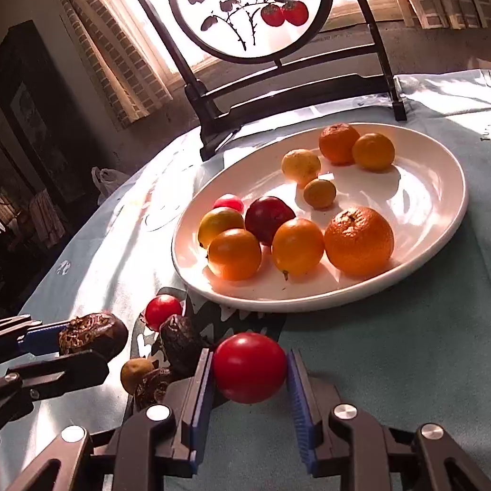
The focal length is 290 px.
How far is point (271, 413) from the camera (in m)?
0.151
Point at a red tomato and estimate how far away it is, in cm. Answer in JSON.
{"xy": [247, 363], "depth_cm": 11.1}
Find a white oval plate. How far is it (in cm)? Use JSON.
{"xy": [421, 196], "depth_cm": 20.2}
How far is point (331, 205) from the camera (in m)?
0.244
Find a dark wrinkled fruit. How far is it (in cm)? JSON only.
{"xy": [102, 333], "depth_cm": 13.3}
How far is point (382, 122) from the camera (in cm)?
34.2
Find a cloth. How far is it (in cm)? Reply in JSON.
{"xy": [484, 302], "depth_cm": 12.7}
